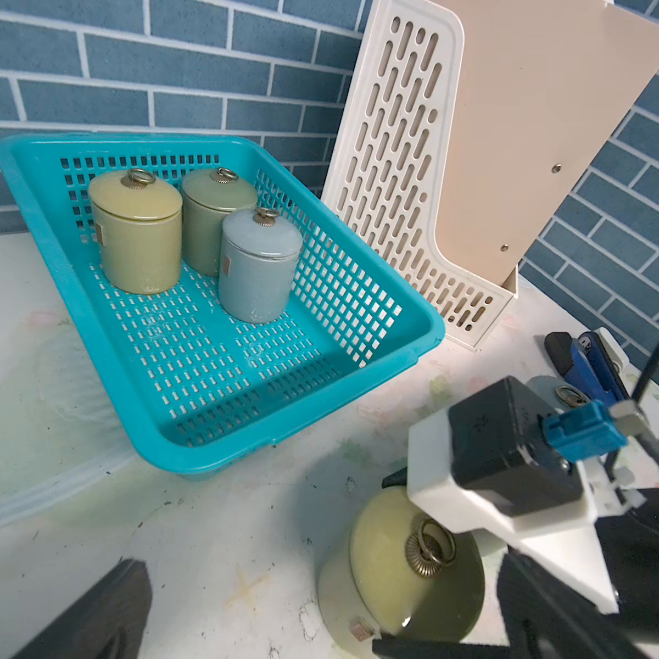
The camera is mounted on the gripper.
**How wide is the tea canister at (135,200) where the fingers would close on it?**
7.8 cm

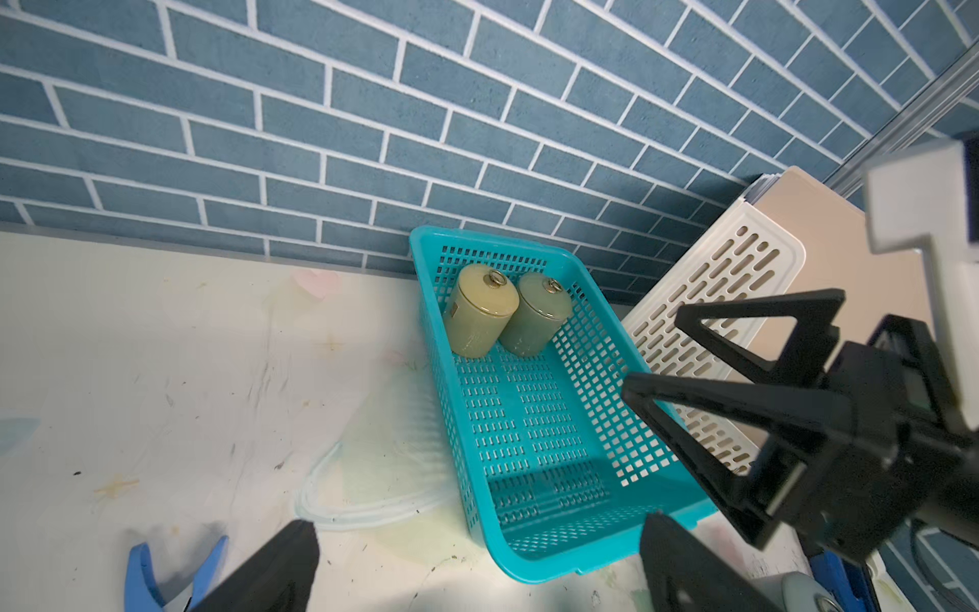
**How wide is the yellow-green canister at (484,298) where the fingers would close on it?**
7.4 cm

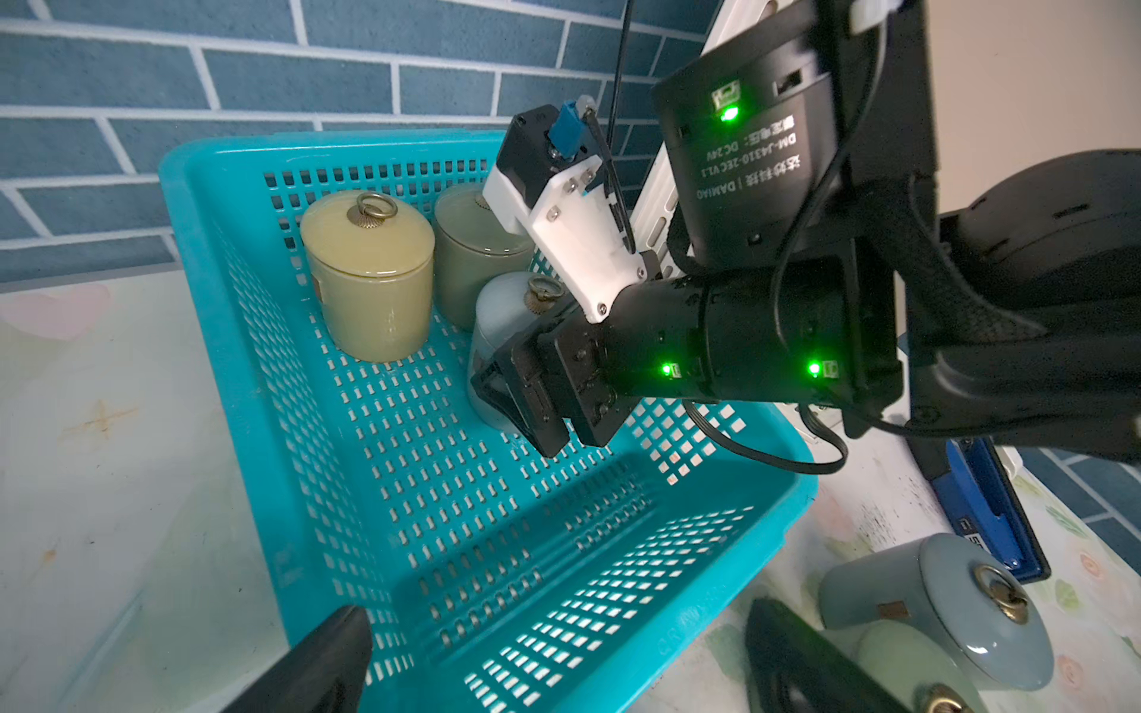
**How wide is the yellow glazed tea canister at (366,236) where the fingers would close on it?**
7.7 cm

